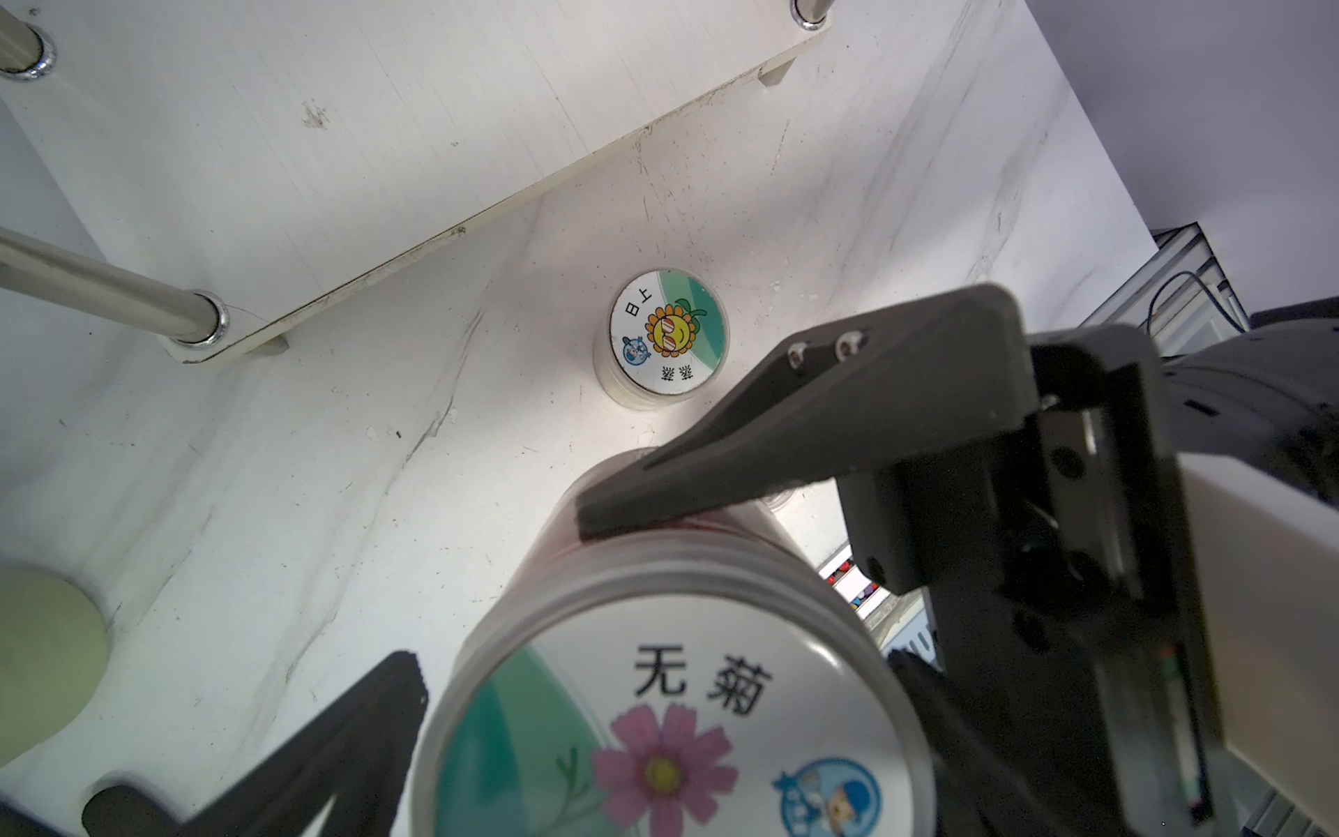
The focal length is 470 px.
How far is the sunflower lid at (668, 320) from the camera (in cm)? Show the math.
Real size ~ 7.6 cm
Edges: (668, 269), (668, 395)
Size in pixels = 395 - 269 = 126 px
Depth = focal length * real size / size in pixels = 470 * 7.6 / 126 = 28.3 cm
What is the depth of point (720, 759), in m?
0.070
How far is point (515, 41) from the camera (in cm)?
31.3
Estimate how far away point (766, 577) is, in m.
0.072
